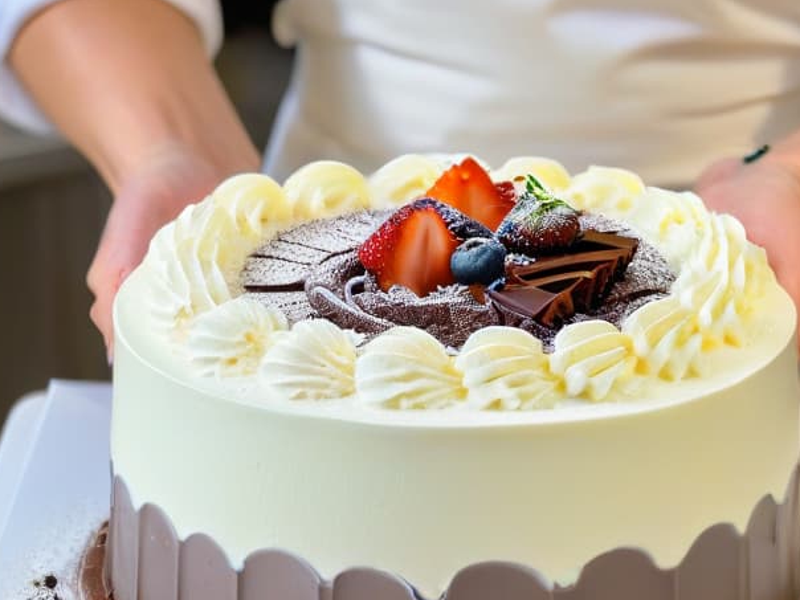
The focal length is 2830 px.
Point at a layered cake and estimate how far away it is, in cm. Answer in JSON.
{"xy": [457, 449], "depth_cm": 95.3}
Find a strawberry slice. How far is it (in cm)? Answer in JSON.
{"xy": [412, 248], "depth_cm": 102.7}
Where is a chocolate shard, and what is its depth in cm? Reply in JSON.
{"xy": [567, 278], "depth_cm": 101.7}
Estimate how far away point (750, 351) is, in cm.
101.0
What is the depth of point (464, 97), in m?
1.253
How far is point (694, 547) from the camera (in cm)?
99.4
